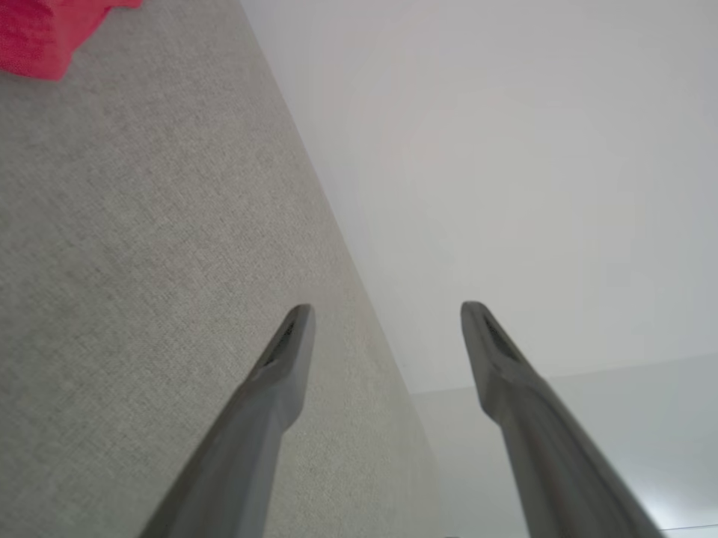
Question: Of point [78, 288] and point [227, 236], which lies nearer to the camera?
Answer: point [78, 288]

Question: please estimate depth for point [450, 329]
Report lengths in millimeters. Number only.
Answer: 739

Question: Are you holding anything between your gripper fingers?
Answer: No, nothing is there.

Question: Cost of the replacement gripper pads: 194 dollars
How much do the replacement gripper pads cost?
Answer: The replacement gripper pads cost 194 dollars.

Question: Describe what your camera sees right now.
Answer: Two dark grey gripper fingers reach in from the bottom of the view, with nothing held between them. Behind them are a grey, fabric-textured surface on the left and plain white surfaces on the right. Part of something red, which looks like cloth, shows in the top left corner.

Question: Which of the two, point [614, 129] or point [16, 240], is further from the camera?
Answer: point [614, 129]

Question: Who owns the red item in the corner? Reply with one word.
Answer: Unknown

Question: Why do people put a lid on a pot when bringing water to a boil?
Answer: A lid traps heat and steam, so the water boils sooner.

